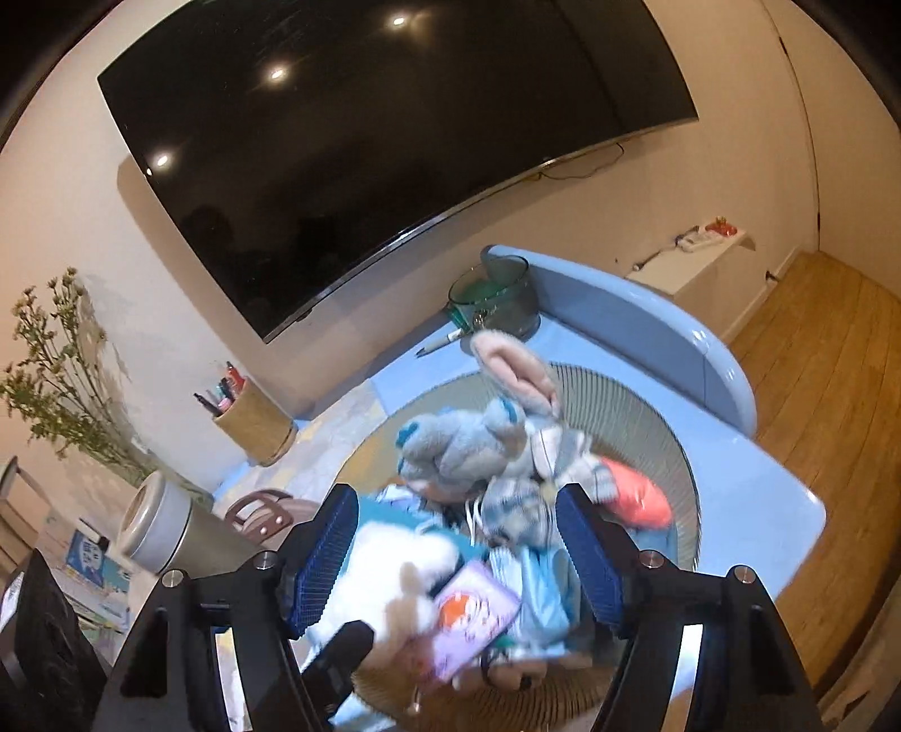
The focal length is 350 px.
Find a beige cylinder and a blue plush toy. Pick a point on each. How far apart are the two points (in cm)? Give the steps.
Beige cylinder: at (254, 420), depth ~ 45.9 cm
Blue plush toy: at (451, 451), depth ~ 20.3 cm
Offset in the image plane ~ 29.6 cm
Depth offset = 45.9 - 20.3 = 25.6 cm
Total distance = sqrt(offset in the image plane**2 + depth offset**2) = sqrt(29.6**2 + 25.6**2) = 39.1 cm
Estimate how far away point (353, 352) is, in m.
0.56
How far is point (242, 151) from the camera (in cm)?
27.0
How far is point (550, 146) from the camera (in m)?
0.40
